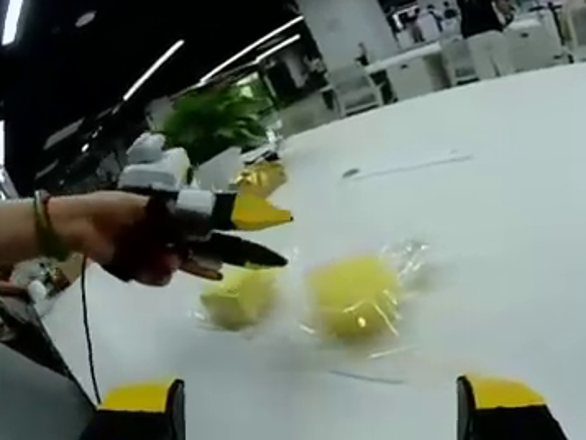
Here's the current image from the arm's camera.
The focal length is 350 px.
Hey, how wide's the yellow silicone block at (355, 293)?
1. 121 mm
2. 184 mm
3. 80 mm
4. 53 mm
3

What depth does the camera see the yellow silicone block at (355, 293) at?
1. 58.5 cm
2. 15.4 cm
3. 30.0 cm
3

